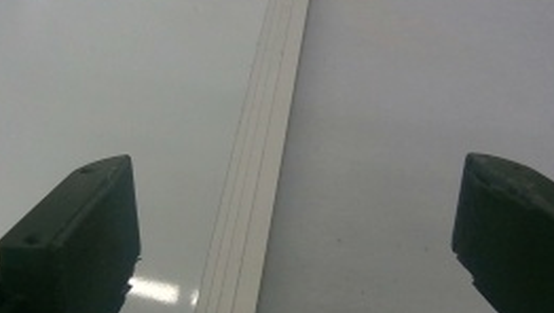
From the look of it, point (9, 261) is 6.2 cm from the camera.
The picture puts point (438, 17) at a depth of 21.8 cm.
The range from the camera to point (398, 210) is 15.9 cm.
